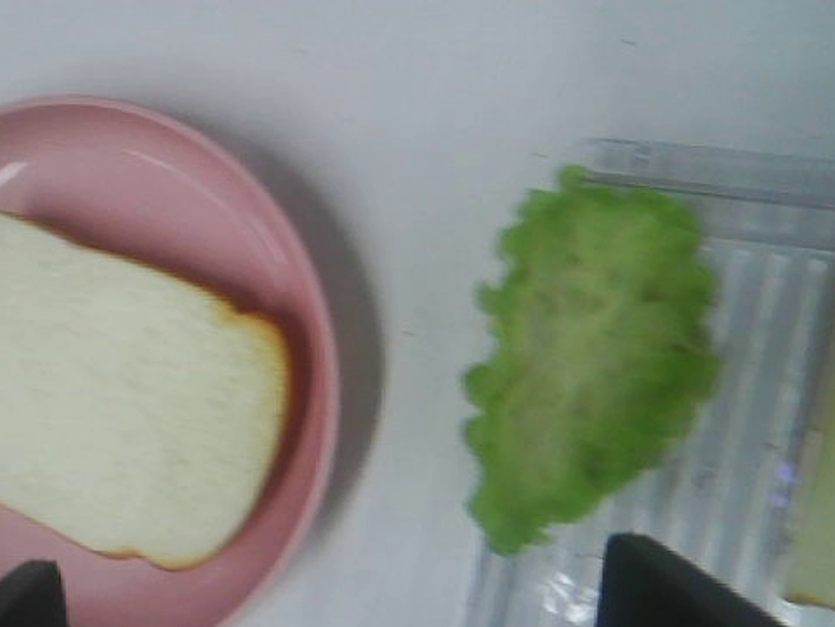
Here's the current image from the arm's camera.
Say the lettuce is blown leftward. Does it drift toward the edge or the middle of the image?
the middle
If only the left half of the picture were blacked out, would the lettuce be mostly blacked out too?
no
